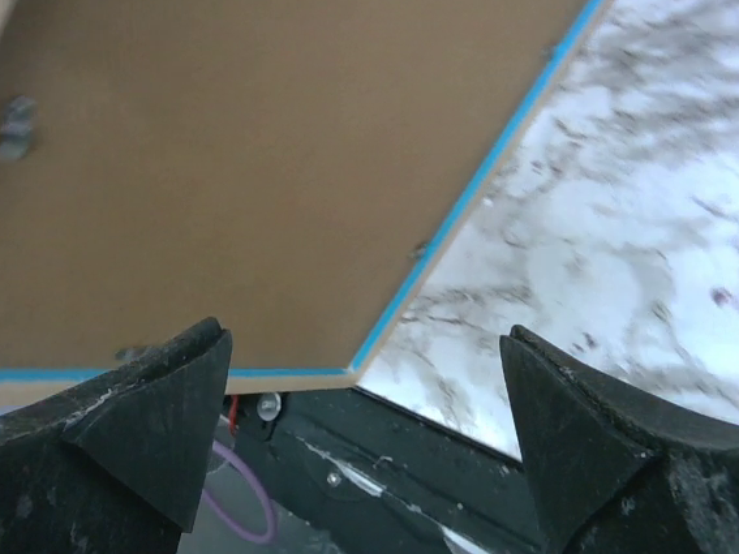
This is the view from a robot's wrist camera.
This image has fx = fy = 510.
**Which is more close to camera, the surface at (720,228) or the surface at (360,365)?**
The surface at (720,228)

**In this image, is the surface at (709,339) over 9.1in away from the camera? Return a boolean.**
True

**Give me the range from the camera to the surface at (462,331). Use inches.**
15.5in

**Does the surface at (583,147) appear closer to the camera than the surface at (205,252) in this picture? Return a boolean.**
False

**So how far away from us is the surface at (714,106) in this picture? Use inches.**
12.4in

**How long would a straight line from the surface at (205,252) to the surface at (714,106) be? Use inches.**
12.7in

